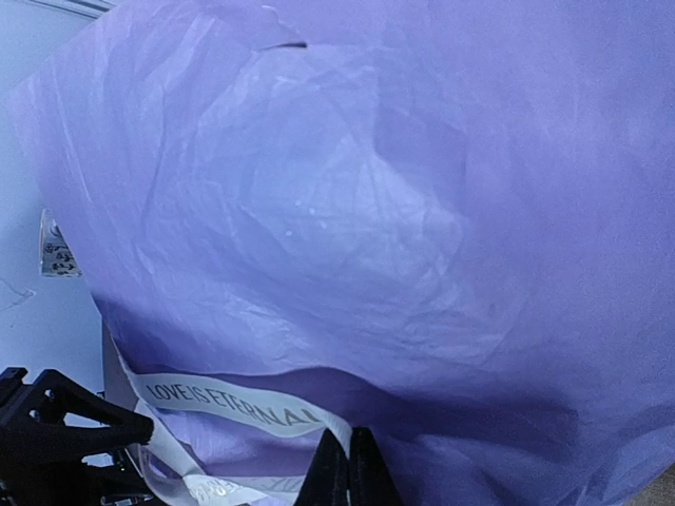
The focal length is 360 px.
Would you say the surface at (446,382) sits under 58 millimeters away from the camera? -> no
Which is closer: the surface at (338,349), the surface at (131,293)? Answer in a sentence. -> Of the two, the surface at (338,349) and the surface at (131,293), the one nearest the camera is the surface at (338,349).
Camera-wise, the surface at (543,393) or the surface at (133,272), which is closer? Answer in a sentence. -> The surface at (543,393) and the surface at (133,272) differ in depth, and the closer of them is the surface at (543,393).
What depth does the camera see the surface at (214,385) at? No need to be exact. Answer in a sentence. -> The surface at (214,385) appears at a camera distance of 119 millimeters.
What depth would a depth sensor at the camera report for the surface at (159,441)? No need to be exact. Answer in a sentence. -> The camera sees the surface at (159,441) at a depth of 156 millimeters.
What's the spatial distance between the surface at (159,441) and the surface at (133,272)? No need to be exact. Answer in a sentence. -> The surface at (159,441) and the surface at (133,272) sit about 99 millimeters from each other.
